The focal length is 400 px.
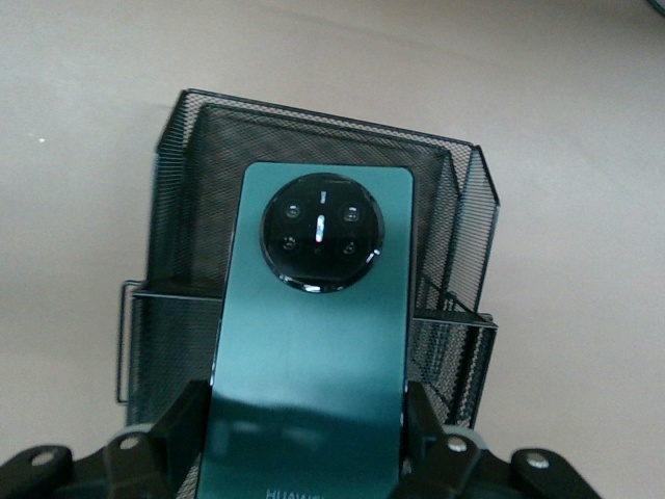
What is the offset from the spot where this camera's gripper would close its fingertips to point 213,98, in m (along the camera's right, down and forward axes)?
(-0.082, -0.176, 0.141)

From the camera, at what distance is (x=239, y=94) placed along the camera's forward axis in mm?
373

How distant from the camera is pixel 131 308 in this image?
0.255 metres

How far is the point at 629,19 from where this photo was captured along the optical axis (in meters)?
0.420

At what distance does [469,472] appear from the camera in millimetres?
99

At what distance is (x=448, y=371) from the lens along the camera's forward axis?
1.105ft

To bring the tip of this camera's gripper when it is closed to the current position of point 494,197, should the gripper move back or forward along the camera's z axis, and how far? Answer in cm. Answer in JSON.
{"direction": "forward", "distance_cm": 14.1}

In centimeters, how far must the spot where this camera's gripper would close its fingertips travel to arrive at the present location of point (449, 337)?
21.1

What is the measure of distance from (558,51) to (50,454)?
508 mm

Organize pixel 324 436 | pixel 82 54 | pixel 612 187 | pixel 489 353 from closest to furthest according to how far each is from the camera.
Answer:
pixel 324 436 < pixel 489 353 < pixel 82 54 < pixel 612 187

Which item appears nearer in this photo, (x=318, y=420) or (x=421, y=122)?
(x=318, y=420)

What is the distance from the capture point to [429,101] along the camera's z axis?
1.322 ft

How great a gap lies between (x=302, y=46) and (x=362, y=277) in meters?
0.304

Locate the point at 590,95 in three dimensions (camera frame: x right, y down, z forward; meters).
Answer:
(0.275, -0.168, 0.429)

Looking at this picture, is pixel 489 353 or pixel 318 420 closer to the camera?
pixel 318 420

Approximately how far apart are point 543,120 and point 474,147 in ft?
0.467

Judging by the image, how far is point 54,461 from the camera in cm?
10.1

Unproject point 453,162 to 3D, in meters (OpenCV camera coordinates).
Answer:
(0.115, -0.086, 0.390)

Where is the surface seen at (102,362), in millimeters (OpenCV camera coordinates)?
(-232, 111, 397)

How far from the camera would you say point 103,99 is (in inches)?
13.99

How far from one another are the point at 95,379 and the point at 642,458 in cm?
68.2

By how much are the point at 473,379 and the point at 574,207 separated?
0.858 feet

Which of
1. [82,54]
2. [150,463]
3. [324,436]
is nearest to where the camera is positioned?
[150,463]

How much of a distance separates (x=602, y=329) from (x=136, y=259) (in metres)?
0.534

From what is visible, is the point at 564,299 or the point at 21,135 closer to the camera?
the point at 21,135

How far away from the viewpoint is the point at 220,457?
0.456 ft

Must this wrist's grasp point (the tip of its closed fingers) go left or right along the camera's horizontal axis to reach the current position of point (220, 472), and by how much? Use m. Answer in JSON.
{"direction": "left", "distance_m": 0.029}
